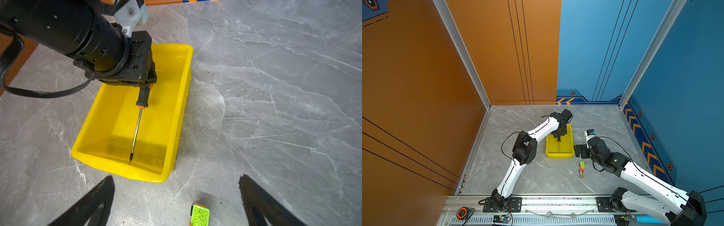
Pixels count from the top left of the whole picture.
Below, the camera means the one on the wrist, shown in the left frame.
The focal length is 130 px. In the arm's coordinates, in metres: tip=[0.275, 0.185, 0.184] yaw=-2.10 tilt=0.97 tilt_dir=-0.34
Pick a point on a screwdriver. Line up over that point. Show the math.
Screwdriver: pixel (142, 97)
Spot straight below the gripper: (202, 183)
Error right in the image: about -0.088 m
Error up in the image: about 0.129 m
Image right, in the arm's axes = (cos(yaw), sin(yaw)) = (cos(-2.10), sin(-2.10)) = (-0.505, -0.863)
Image up, in the arm's axes = (-sin(yaw), cos(yaw)) = (0.863, -0.505)
Move = error right * image right + error up * image up = -0.088 * (-0.505, -0.863) + 0.129 * (0.863, -0.505) = (0.156, 0.011) m
Target = tip + move = (0.275, 0.185) + (0.156, 0.011) = (0.431, 0.196) m
Distance to move = sqrt(0.156^2 + 0.011^2) = 0.156 m
Already lined up (within 0.02 m)? 0.156 >= 0.02, so no
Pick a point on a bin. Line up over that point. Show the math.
Bin: pixel (117, 168)
Spot straight below the gripper: (202, 183)
Error right in the image: about -0.122 m
Error up in the image: about 0.018 m
Image right, in the arm's axes = (cos(yaw), sin(yaw)) = (cos(-2.10), sin(-2.10)) = (-0.505, -0.863)
Image up, in the arm's axes = (-sin(yaw), cos(yaw)) = (0.863, -0.505)
Move = error right * image right + error up * image up = -0.122 * (-0.505, -0.863) + 0.018 * (0.863, -0.505) = (0.077, 0.096) m
Target = tip + move = (0.275, 0.185) + (0.077, 0.096) = (0.352, 0.281) m
Distance to move = sqrt(0.077^2 + 0.096^2) = 0.123 m
Already lined up (within 0.02 m)? 0.123 >= 0.02, so no
